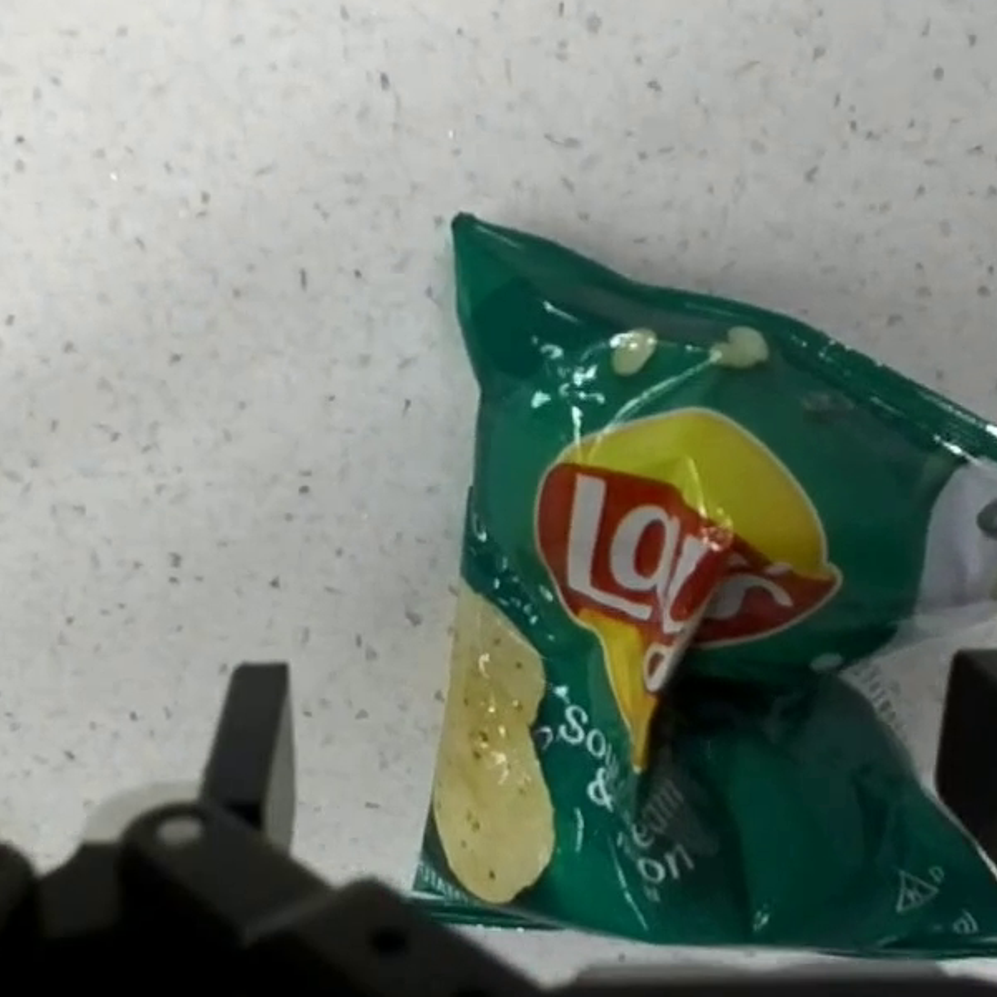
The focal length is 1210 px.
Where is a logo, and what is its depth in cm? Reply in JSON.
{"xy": [677, 523], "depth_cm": 19.4}
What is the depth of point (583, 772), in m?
0.233
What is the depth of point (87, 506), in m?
0.252
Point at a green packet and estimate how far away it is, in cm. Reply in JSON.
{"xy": [750, 510], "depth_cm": 18.7}
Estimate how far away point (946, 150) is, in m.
0.246
